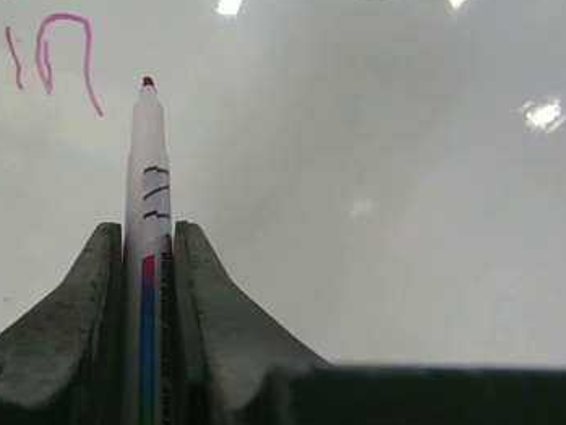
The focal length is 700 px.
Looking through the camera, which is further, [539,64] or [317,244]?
[317,244]

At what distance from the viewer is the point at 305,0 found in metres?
0.262

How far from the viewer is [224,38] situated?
10.67 inches

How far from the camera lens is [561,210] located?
0.295 metres

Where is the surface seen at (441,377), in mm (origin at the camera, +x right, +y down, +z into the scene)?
(7, 8, 36)

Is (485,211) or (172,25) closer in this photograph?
(172,25)

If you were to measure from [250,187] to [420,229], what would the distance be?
72mm

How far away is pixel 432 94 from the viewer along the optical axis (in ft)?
0.906

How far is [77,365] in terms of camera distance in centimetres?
7.4

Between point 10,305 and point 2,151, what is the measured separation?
3.53 inches

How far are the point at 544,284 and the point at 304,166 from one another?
109 mm

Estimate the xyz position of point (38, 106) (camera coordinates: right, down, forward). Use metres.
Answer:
(-0.107, -0.046, 0.292)

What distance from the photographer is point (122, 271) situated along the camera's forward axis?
12.4 cm

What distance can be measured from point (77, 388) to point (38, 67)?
9.67 inches

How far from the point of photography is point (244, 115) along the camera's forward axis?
0.286 meters

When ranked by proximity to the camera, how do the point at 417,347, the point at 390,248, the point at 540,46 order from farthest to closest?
1. the point at 417,347
2. the point at 390,248
3. the point at 540,46

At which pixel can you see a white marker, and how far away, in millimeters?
[146,177], 147 millimeters

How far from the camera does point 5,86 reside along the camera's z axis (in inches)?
11.38
